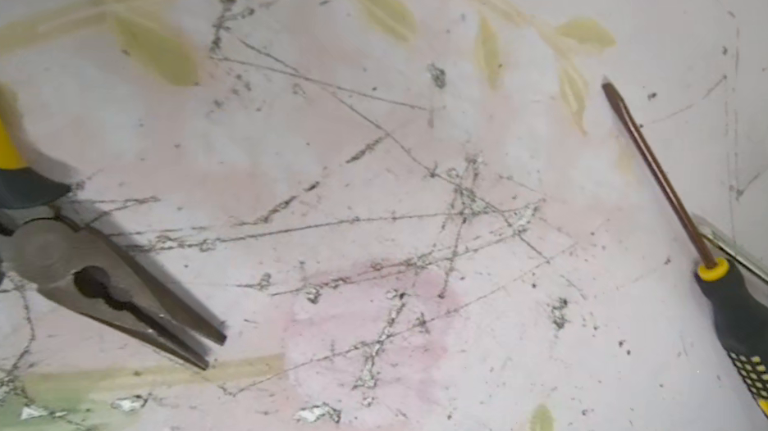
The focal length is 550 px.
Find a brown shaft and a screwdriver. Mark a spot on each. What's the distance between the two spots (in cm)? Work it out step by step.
Brown shaft: at (614, 98), depth ≈ 24.1 cm
Screwdriver: at (752, 333), depth ≈ 25.9 cm
Offset across the image ≈ 12.2 cm
Depth offset = 25.9 - 24.1 = 1.8 cm
Straight-line distance = sqrt(offset across the image^2 + depth offset^2) = sqrt(12.2^2 + 1.8^2) = 12.3 cm
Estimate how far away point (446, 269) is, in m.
0.225
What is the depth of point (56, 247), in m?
0.166
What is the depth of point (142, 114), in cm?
18.1
